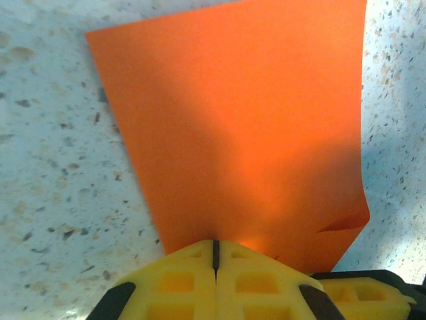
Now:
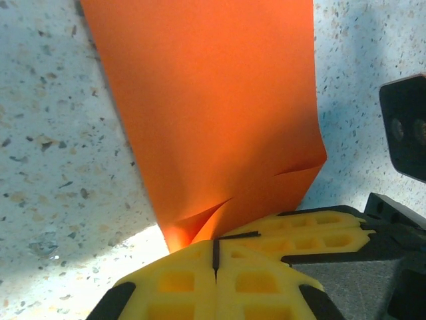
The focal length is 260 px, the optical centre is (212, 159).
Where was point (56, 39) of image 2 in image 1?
[79, 129]
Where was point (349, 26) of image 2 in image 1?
[402, 68]
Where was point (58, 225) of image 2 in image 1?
[79, 308]
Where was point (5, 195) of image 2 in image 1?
[26, 286]
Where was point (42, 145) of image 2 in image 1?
[64, 234]
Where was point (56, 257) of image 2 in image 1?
out of view
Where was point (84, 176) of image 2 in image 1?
[107, 259]
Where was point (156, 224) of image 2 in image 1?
hidden
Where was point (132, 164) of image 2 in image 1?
[156, 241]
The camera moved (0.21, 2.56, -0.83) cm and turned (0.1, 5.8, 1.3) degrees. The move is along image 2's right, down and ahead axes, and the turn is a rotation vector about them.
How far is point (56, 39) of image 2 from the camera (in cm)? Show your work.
Match in image 1: (79, 129)
Lens distortion: small
With the camera's turn undone = (79, 129) rotated by (-0.1, -5.8, -1.3) degrees = (43, 131)
Parallax in y = 131 - 39 = 92 px
Pixels from centre = 131 - 159 = -28 px
Depth = (focal length × move down - pixels from centre × move ahead) / parallax = (260 × 2.56 - (-28) × (-0.83)) / 92 = (665.6 - 23.24) / 92 = 642.36 / 92 = 7.0 cm
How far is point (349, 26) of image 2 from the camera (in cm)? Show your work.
Match in image 1: (402, 68)
Lens distortion: small
With the camera's turn undone = (402, 68) rotated by (-0.1, -5.8, -1.3) degrees = (362, 71)
Parallax in y = 71 - 26 = 45 px
Pixels from centre = 71 - 159 = -88 px
Depth = (focal length × move down - pixels from centre × move ahead) / parallax = (260 × 2.56 - (-88) × (-0.83)) / 45 = (665.6 - 73.04) / 45 = 592.56 / 45 = 13.2 cm
